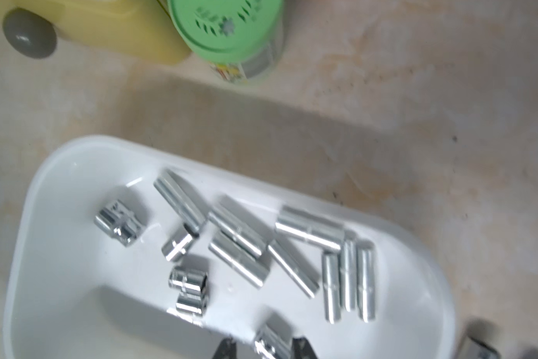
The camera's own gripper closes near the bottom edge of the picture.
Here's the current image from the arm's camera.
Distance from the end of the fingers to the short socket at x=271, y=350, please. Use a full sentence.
The distance from the fingertips to the short socket at x=271, y=350 is 120 mm.
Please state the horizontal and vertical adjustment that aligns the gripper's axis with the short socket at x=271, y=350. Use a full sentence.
The sideways and vertical offset from the gripper's axis to the short socket at x=271, y=350 is 12 mm to the right and 96 mm down.
